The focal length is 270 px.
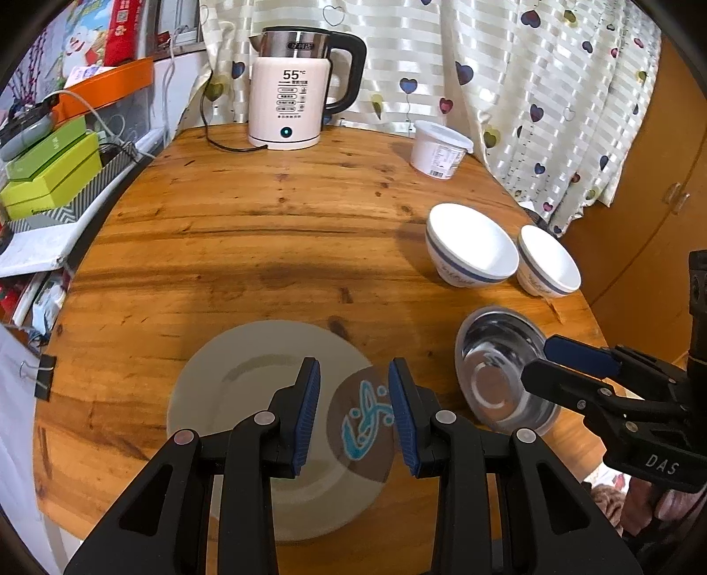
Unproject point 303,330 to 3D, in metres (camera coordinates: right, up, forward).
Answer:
(-0.034, -0.024, 0.190)

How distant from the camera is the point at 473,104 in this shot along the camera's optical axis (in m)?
0.489

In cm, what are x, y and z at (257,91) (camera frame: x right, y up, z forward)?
(-16.1, 35.0, 34.6)

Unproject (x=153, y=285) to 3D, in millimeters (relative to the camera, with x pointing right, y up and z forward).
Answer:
(-200, 11, 222)

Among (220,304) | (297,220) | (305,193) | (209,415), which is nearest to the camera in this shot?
(209,415)

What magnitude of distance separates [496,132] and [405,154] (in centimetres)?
36.6

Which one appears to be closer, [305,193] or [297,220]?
[297,220]

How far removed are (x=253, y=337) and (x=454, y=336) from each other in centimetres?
18.6

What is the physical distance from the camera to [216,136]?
45.0 cm

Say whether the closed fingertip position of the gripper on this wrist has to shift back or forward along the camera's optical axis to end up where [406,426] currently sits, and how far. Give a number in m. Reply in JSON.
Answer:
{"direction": "back", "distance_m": 0.050}

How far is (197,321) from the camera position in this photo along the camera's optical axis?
0.213 metres

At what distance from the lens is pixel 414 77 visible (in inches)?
19.72

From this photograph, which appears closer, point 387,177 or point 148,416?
point 148,416

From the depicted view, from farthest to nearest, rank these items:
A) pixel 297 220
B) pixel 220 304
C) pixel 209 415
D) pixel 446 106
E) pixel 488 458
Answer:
pixel 446 106, pixel 297 220, pixel 220 304, pixel 209 415, pixel 488 458

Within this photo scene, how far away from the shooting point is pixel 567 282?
0.948 feet

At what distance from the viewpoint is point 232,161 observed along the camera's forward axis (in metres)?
0.383

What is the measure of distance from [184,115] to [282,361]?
57.4 cm

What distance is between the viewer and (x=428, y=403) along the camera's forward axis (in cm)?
8.8

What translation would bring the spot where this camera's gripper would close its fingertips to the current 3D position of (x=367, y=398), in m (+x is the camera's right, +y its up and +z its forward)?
(0.011, -0.032, 0.040)

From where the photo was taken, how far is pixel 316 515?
12.4 cm

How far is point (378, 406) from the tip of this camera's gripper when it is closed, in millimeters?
55

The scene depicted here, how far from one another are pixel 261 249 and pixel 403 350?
0.580ft

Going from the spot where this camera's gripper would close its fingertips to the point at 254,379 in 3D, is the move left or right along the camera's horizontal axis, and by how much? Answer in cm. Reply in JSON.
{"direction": "left", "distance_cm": 6.7}

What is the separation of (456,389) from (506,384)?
0.061m

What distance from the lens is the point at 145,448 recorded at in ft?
0.453

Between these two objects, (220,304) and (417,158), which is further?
(417,158)

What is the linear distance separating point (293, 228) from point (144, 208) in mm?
228
